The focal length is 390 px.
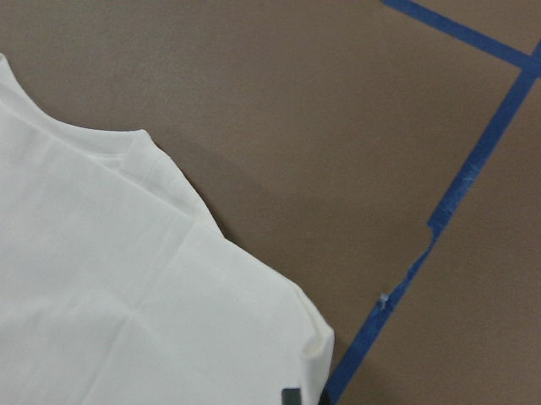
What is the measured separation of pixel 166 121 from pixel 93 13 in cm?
11.2

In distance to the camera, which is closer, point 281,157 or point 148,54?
point 281,157

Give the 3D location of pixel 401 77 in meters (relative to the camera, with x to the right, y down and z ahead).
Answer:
(0.083, -0.080, 0.251)

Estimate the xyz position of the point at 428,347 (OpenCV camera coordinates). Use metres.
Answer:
(0.087, 0.082, 0.218)

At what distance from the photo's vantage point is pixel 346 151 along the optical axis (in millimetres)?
247

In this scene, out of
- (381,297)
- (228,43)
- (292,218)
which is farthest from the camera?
(228,43)

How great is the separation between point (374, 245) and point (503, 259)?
0.07 meters

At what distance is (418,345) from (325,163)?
0.390 feet

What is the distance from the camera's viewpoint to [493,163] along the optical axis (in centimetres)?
23.2

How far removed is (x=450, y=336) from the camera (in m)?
0.22

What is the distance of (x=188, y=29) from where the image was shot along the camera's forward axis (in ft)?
0.92

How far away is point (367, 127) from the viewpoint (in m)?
0.25

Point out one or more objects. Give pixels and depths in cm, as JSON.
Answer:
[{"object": "shirt", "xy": [128, 295], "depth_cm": 23.8}]

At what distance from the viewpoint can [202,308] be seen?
0.739 ft

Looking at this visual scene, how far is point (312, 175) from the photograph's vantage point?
0.25 meters

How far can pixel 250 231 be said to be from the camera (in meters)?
0.25

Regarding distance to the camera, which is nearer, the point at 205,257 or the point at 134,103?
the point at 205,257

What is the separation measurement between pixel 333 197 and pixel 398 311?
76mm
